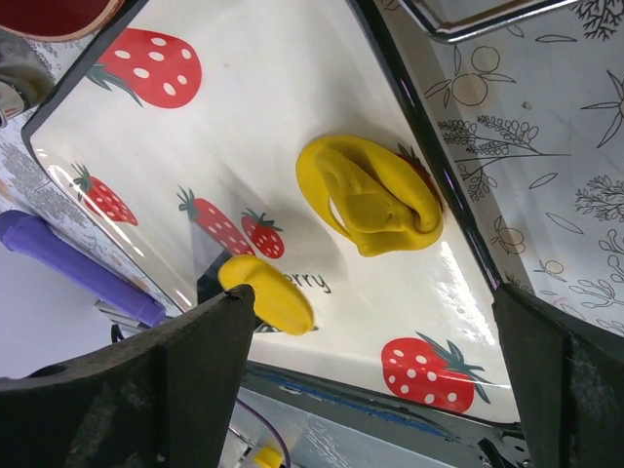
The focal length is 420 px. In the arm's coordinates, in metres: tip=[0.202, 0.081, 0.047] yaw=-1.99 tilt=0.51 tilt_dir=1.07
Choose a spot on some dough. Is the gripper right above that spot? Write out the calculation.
Dough: at (373, 195)
Going straight down, the gripper lands at: (401, 249)
Gap right in the picture ≈ -0.013 m
Gap up in the picture ≈ 0.020 m
Picture right, in the arm's axes = (cos(yaw), sin(yaw)) = (cos(-1.99), sin(-1.99)) = (-0.407, -0.913)
Picture up, in the arm's axes = (-sin(yaw), cos(yaw)) = (0.913, -0.407)
Move = gap right × picture right + gap up × picture up = -0.013 × (-0.407, -0.913) + 0.020 × (0.913, -0.407) = (0.024, 0.004) m
Goal = tip + move = (0.202, 0.081) + (0.024, 0.004) = (0.226, 0.085) m
Length of the move = √(0.024² + 0.004²) = 0.024 m
Lined up (within 0.02 m)? 0.024 ≥ 0.02, so no
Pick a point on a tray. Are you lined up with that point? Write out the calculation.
Tray: at (252, 127)
Going straight down, the gripper lands at: (401, 249)
Gap right in the picture ≈ -0.086 m
Gap up in the picture ≈ 0.016 m
Picture right, in the arm's axes = (cos(yaw), sin(yaw)) = (cos(-1.99), sin(-1.99)) = (-0.407, -0.913)
Picture up, in the arm's axes = (-sin(yaw), cos(yaw)) = (0.913, -0.407)
Move = gap right × picture right + gap up × picture up = -0.086 × (-0.407, -0.913) + 0.016 × (0.913, -0.407) = (0.050, 0.072) m
Goal = tip + move = (0.202, 0.081) + (0.050, 0.072) = (0.252, 0.153) m
Length of the move = √(0.050² + 0.072²) = 0.088 m
Lined up (within 0.02 m)? 0.088 ≥ 0.02, so no
